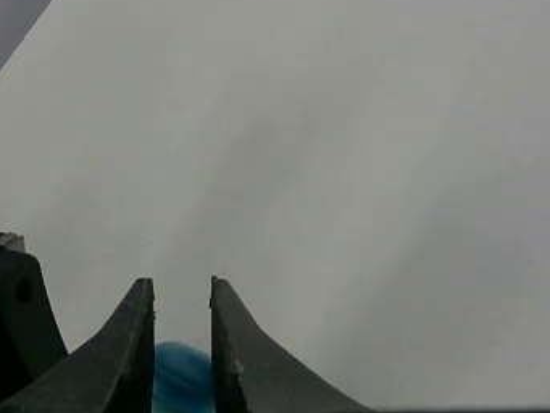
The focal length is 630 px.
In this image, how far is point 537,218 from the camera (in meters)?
0.339

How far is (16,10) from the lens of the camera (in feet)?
2.097

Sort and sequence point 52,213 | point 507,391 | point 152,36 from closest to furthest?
1. point 507,391
2. point 52,213
3. point 152,36

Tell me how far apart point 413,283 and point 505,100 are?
0.386ft

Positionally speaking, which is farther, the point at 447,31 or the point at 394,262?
the point at 447,31

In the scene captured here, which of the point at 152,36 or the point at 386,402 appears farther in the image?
the point at 152,36

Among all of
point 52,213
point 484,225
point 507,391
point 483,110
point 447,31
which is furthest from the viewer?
point 52,213

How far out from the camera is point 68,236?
1.504 ft

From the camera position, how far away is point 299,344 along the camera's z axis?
1.166ft

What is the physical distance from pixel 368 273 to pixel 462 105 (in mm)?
113

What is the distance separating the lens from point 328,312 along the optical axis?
35.7 centimetres

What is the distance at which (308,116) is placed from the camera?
0.422 metres

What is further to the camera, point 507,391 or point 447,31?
point 447,31

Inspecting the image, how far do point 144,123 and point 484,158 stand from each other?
0.810 feet

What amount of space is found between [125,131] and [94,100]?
0.055m

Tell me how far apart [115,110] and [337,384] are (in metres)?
0.285

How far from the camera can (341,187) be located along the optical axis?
38.9 centimetres

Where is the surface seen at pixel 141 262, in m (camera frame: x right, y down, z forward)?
(-0.091, 0.038, 0.422)

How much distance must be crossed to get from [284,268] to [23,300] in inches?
8.34

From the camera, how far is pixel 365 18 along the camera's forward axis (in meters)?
0.440

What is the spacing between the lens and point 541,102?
36.6 centimetres

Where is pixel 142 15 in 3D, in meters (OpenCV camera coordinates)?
(-0.115, -0.166, 0.537)

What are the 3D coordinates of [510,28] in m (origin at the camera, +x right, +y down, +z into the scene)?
(0.138, -0.105, 0.394)
